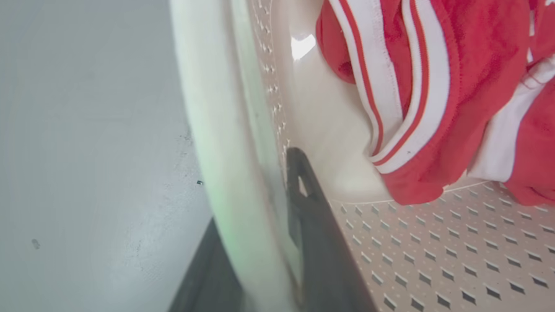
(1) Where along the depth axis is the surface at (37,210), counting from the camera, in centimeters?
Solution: approximately 34.7 centimeters
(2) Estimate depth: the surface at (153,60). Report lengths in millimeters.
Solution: approximately 314 millimeters
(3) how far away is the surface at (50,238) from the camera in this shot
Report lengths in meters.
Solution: approximately 0.349 meters
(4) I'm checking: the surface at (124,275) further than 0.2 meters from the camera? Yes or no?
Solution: yes
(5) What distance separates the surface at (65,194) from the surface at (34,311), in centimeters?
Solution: approximately 14.4 centimeters
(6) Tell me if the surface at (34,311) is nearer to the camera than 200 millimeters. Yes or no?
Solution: no
